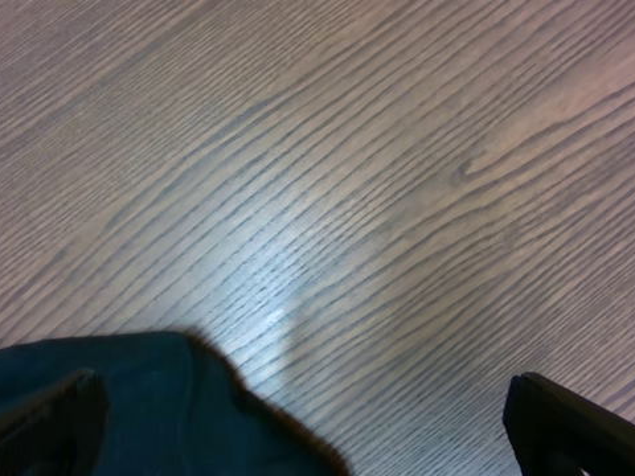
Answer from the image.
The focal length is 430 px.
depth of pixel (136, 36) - 11.9 in
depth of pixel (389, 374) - 10.6 in
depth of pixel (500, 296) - 10.7 in
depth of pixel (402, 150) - 11.3 in
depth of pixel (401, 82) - 11.5 in
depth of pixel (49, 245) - 11.3 in
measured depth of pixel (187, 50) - 11.8 in
